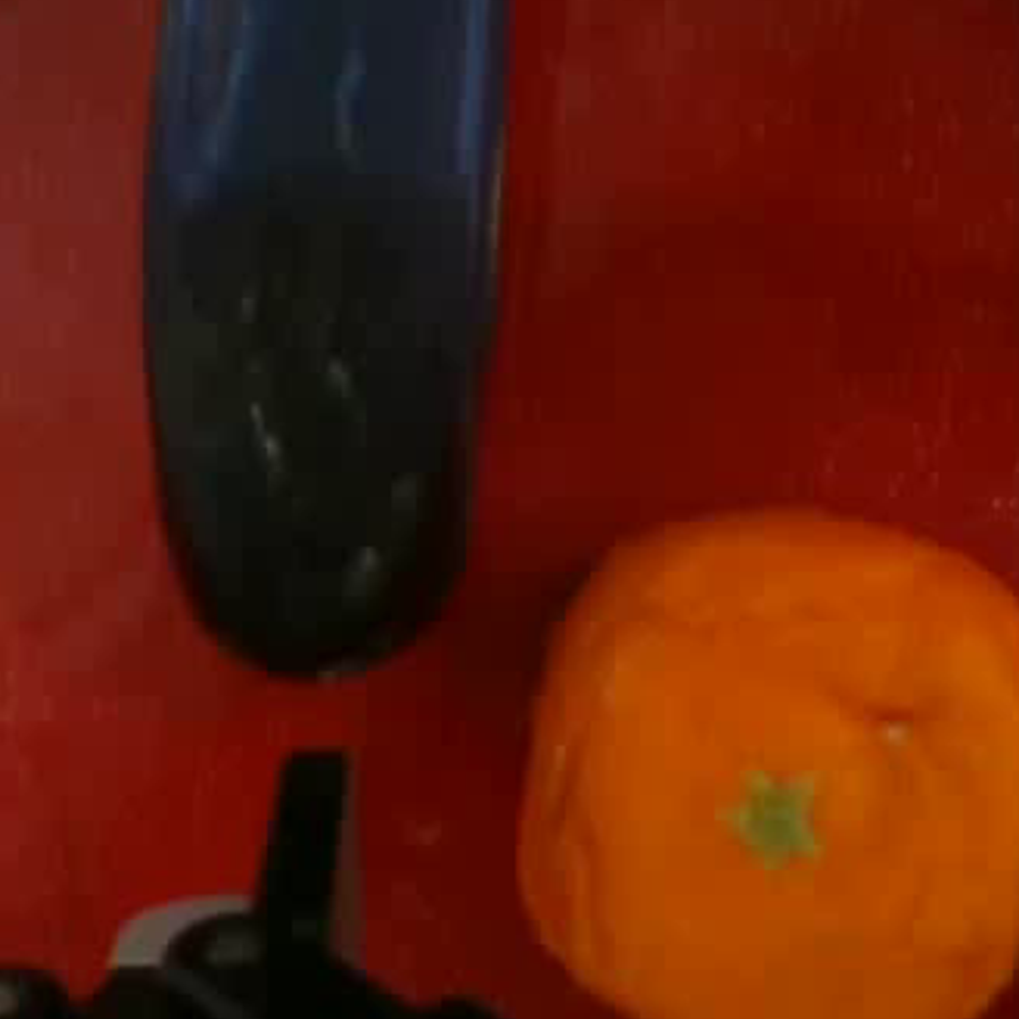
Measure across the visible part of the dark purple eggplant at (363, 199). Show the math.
Physical size ~ 3.8 cm
Opposite edges: (148, 189), (499, 206)
Size in pixels = sqrt((499 - 148)**2 + (206 - 189)**2) = 351 px
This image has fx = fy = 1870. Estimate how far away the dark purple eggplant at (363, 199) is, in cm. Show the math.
Distance from the camera = focal length * physical size / size in pixels = 1870 * 3.8 / 351 = 20.2 cm
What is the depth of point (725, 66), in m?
0.242
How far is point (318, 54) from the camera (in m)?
0.195
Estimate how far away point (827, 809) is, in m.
0.190
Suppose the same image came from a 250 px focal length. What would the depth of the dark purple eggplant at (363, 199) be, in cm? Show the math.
Distance from the camera = focal length * physical size / size in pixels = 250 * 3.8 / 351 = 2.7 cm
